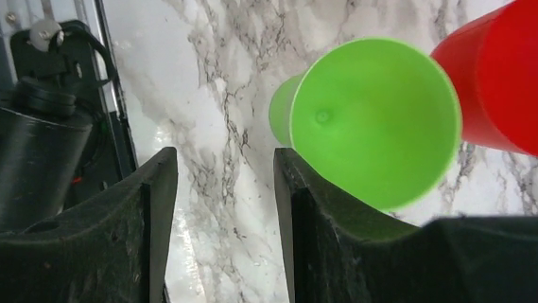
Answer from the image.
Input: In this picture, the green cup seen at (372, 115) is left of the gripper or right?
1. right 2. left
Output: 1.
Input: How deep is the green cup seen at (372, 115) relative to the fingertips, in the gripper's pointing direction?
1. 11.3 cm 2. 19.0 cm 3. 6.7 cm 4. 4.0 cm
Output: 3.
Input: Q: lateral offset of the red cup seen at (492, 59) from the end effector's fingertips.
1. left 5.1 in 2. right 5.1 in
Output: 2.
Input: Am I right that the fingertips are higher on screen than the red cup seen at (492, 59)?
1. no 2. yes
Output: 1.
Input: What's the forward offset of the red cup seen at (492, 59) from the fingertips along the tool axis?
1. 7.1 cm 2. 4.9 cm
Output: 2.
